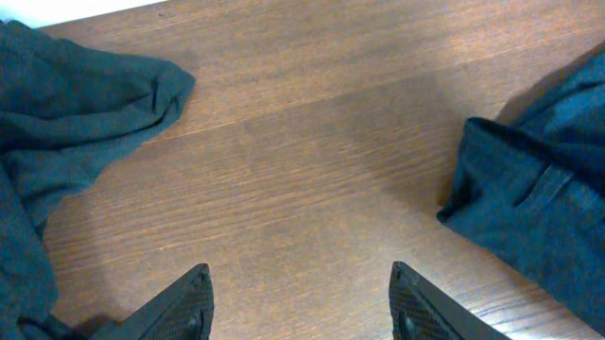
<question>Determine whether the dark garment at (91,100) is within 10cm of the end-effector fingertips. Reply YES or NO.</question>
<answer>NO</answer>
